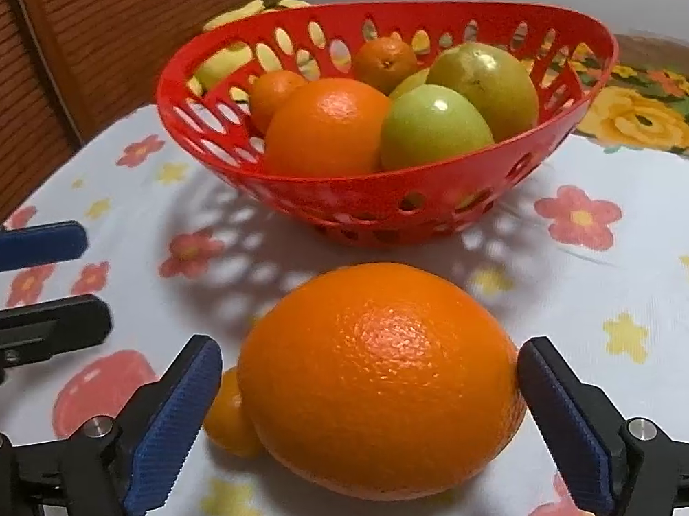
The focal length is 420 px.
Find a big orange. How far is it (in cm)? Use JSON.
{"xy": [378, 382], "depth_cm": 10.3}
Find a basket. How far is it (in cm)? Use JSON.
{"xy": [412, 206], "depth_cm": 16.0}
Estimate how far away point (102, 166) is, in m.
0.36
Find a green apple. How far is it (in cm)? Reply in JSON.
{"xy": [431, 122], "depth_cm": 16.6}
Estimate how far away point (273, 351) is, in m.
0.12
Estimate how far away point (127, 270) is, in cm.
24.6
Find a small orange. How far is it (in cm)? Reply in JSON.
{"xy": [270, 91], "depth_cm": 24.7}
